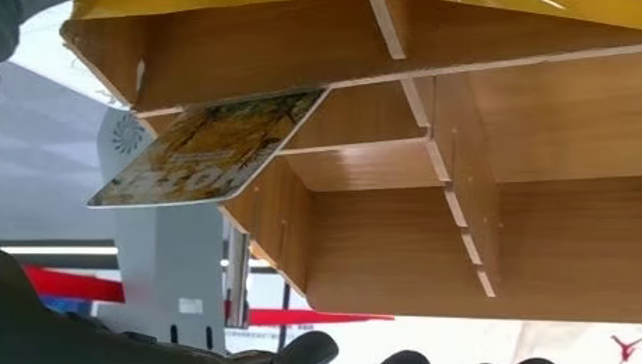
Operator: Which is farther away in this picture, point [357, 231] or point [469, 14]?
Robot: point [357, 231]
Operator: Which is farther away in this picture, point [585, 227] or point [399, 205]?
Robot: point [399, 205]
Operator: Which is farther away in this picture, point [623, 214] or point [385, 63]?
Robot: point [623, 214]
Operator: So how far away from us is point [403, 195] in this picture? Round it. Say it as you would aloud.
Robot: thirty-one centimetres
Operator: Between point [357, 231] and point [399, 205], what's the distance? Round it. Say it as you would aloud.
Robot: three centimetres
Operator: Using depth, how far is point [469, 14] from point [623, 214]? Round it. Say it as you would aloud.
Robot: fourteen centimetres
